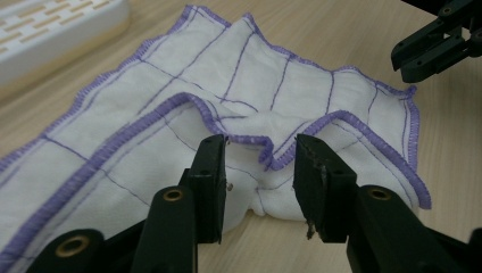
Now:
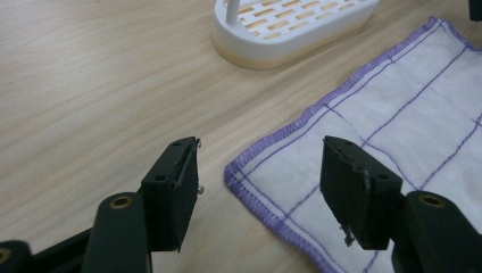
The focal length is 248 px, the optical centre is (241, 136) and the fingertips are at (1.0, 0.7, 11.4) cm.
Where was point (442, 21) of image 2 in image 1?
[198, 7]
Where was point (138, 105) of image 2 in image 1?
out of view
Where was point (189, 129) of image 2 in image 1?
out of view
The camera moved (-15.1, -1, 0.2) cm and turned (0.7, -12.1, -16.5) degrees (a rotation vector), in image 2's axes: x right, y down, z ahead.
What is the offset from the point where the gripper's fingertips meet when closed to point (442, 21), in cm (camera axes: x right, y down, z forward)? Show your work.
Same point in image 1: (198, 7)
Lens distortion: small
With the camera's turn undone = (198, 7) rotated by (-0.7, 12.1, 16.5) degrees = (288, 11)
Shift in x = 288 − 442 = -154 px
Pixels from centre = 288 − 241 = 47 px
Depth = (focal length × move right − pixels from centre × move ahead) / shift = (248 × (-15.1) − 47 × 0.2) / (-154) = (-3744.8 − 9.4) / (-154) = -3754.2 / (-154) = 24.4 cm
Right of the camera ≈ 20.1 cm
Down from the camera ≈ -11.5 cm
Offset = (right, down, depth) − fingertips = (20.1, -11.5, 24.4) − (1.0, 0.7, 11.4) = (19.1, -12.2, 13.0) cm
Is that point where the fingertips would close? no
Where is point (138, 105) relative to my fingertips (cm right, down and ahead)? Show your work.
Same point in image 1: out of view, so can't triangulate
Depth ≈ 15.7 cm
Right of the camera = (x − centre x) × depth / focal length = (138 − 241) × 15.7 / 248 = -6.5 cm
Down from the camera = (y − centre y) × depth / focal length = (105 − 136) × 15.7 / 248 = -2.0 cm
Offset = (right, down, depth) − fingertips = (-6.5, -2.0, 15.7) − (1.0, 0.7, 11.4) = (-7.5, -2.7, 4.3) cm
Is that point where the fingertips would close? no
